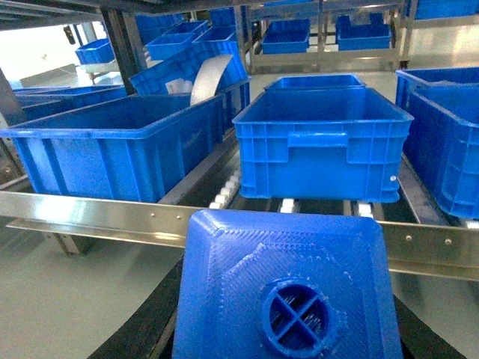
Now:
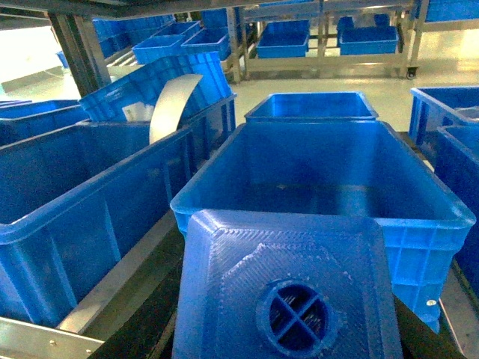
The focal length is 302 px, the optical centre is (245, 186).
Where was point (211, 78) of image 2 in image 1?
[232, 62]
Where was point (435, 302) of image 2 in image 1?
[395, 178]
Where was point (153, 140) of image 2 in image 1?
[195, 102]
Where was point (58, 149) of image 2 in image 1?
[118, 113]
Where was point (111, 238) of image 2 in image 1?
[179, 159]
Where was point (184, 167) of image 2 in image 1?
[218, 126]
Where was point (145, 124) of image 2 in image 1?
[185, 95]
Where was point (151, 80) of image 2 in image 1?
[191, 60]
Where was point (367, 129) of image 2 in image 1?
[358, 93]
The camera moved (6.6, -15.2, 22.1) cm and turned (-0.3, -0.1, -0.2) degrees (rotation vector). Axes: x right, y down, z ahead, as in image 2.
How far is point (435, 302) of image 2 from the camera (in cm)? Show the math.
Match in image 1: (395, 178)
Lens distortion: small
Corrected for the turn = (395, 178) rotated by (0.3, 0.1, 0.2) degrees = (396, 177)
Disparity in y = 177 − 302 = -125 px
Pixels from centre = 177 − 186 = -9 px
Depth = (focal length × move down − pixels from centre × move ahead) / disparity = (302 × (-15.2) − (-9) × 22.1) / (-125) = (-4590.4 − (-198.9)) / (-125) = -4391.5 / (-125) = 35.1 cm
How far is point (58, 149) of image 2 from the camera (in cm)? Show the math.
Match in image 1: (118, 113)
Lens distortion: small
Corrected for the turn = (118, 113) rotated by (0.3, 0.1, 0.2) degrees = (119, 111)
Disparity in x = 119 − 58 = 61 px
Pixels from centre = 119 − 245 = -126 px
Depth = (focal length × move right − pixels from centre × move ahead) / disparity = (302 × 6.6 − (-126) × 22.1) / 61 = (1993.2 − (-2784.6)) / 61 = 4777.8 / 61 = 78.3 cm
